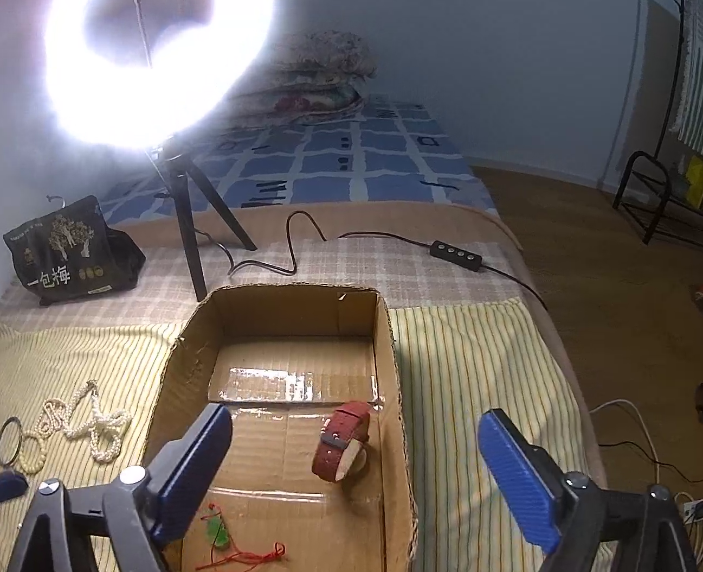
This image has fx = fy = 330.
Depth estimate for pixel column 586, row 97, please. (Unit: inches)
48.2
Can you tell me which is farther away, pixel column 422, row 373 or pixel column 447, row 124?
pixel column 447, row 124
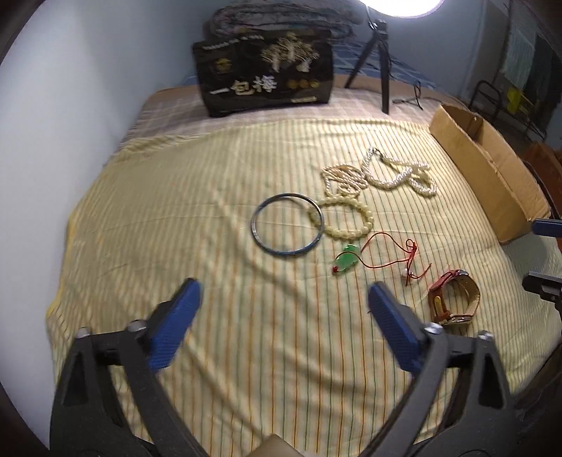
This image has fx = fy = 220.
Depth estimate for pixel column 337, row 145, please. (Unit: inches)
11.4
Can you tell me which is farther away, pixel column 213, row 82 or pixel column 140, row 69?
pixel column 140, row 69
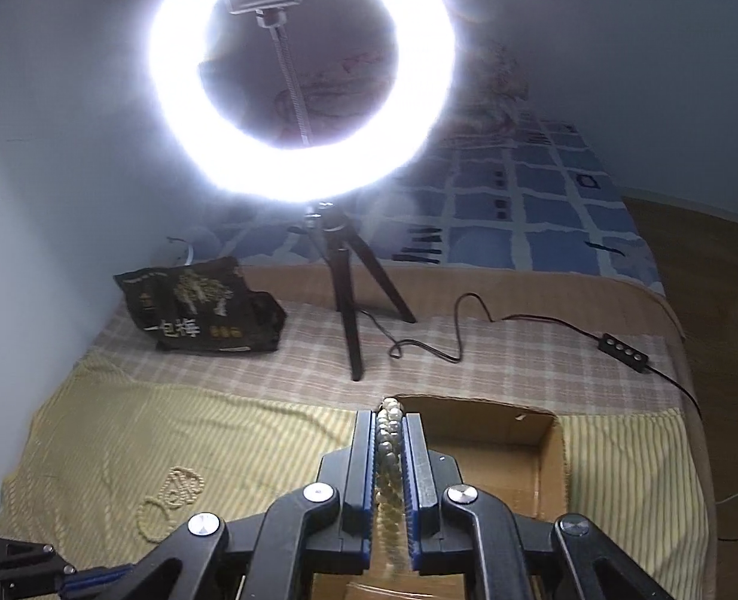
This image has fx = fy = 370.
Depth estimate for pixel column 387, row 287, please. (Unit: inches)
18.1
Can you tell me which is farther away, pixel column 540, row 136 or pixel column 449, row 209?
pixel column 540, row 136
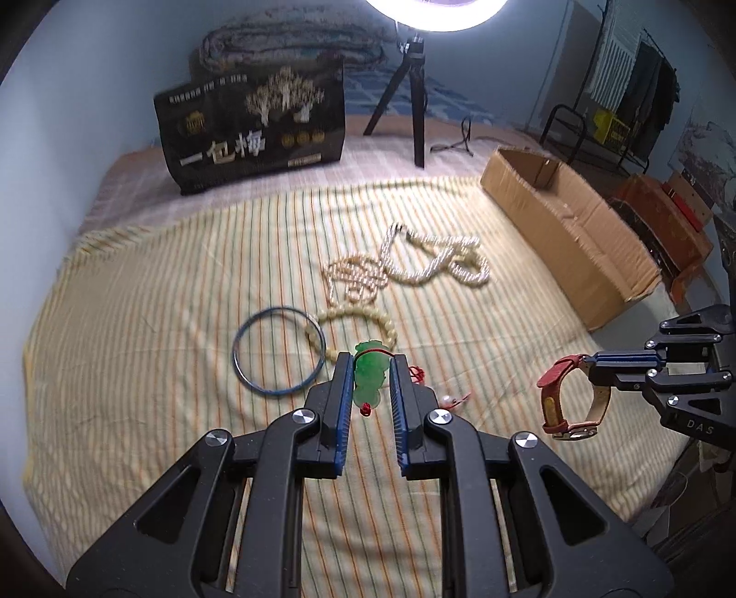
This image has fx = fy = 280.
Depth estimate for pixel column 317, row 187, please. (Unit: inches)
12.9
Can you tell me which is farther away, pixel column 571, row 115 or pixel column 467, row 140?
pixel column 571, row 115
